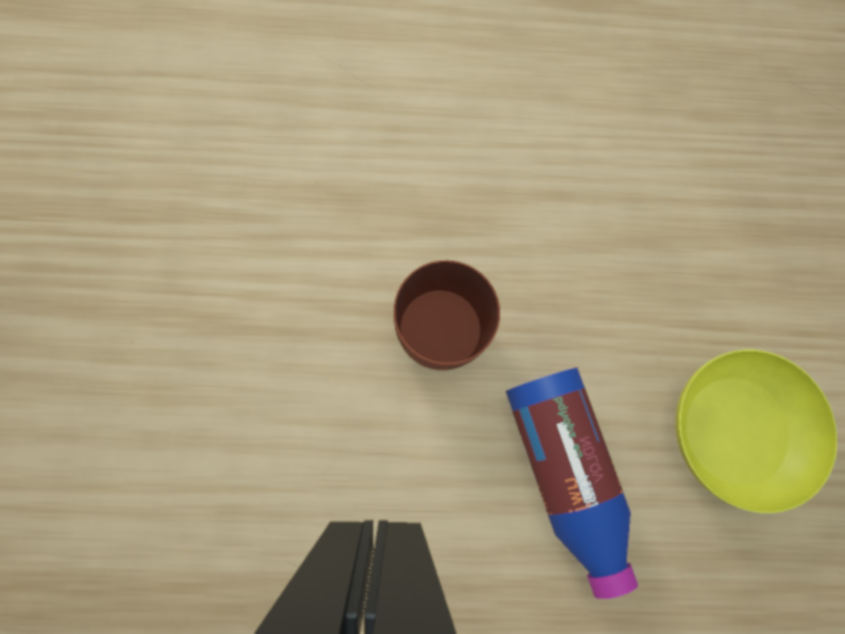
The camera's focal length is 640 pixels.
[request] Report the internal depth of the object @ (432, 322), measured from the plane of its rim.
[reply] 0.059 m
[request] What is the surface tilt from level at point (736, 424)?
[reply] 0 deg
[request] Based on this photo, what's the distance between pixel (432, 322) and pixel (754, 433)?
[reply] 0.250 m
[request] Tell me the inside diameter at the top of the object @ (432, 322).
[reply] 0.068 m
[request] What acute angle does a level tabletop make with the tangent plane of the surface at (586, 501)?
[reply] 11 deg
